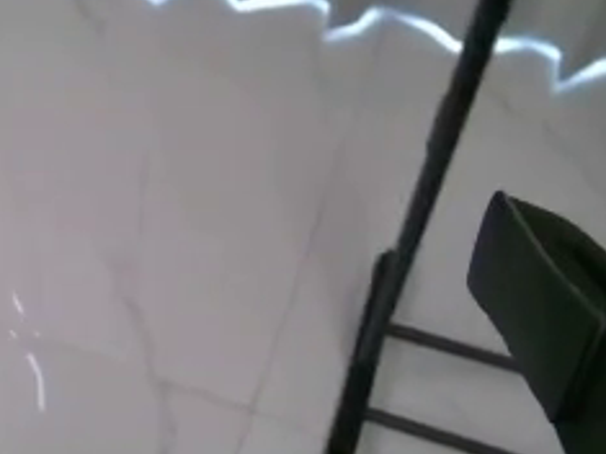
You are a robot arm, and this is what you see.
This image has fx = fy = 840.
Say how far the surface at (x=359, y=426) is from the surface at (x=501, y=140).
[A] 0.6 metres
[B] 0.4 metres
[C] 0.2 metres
A

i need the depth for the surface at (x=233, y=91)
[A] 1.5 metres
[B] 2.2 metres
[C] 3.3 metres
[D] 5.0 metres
A

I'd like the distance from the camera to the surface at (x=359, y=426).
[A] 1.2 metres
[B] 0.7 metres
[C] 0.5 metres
A

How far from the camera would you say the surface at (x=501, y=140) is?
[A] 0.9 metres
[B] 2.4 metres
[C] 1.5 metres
C

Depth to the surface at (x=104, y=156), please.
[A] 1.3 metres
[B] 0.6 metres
A

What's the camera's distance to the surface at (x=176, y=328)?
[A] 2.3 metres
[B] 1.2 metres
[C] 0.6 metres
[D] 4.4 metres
B

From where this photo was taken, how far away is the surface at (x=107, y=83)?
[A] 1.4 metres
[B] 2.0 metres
A

